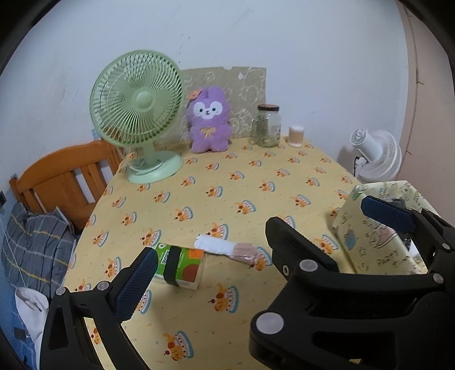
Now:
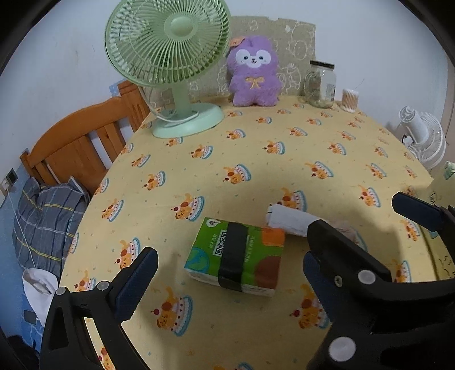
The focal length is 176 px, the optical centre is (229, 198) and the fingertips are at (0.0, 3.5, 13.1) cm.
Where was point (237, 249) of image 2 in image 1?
[174, 260]
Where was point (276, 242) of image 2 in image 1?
[197, 257]
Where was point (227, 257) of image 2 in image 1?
[168, 264]
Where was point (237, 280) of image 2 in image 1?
[173, 277]
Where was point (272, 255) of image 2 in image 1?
[194, 263]
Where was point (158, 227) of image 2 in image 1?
[132, 250]
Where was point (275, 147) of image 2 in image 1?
[215, 191]
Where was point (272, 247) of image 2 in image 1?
[194, 259]
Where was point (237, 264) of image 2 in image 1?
[173, 268]
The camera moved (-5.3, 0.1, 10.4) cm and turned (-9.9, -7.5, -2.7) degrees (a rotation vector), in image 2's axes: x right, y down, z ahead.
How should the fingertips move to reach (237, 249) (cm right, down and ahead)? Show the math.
In image 1: (174, 260)
Lens distortion: too large to triangulate
Estimated depth ≈ 13.3 cm
Right of the camera = (x - centre x) × depth / focal length = (237 - 229) × 13.3 / 176 = 0.6 cm
Down from the camera = (y - centre y) × depth / focal length = (249 - 198) × 13.3 / 176 = 3.9 cm
Offset = (right, down, depth) - fingertips = (0.6, 3.9, 13.3) - (0.0, 3.5, 13.1) = (0.6, 0.4, 0.2) cm
Between the fingers? yes
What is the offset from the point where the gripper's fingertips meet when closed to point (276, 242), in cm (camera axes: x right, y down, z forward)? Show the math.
In image 1: (197, 257)
Lens distortion: too large to triangulate
Estimated depth ≈ 13.4 cm
Right of the camera ≈ 3.8 cm
Down from the camera ≈ 3.5 cm
Offset = (right, down, depth) - fingertips = (3.8, 3.5, 13.4) - (0.0, 3.5, 13.1) = (3.8, 0.0, 0.3) cm
Between the fingers? maybe
